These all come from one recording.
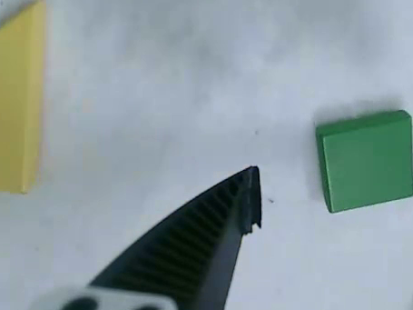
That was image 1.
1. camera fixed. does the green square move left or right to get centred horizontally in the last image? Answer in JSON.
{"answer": "left"}
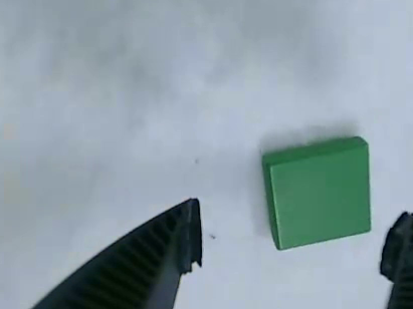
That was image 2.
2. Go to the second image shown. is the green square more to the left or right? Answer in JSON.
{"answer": "right"}
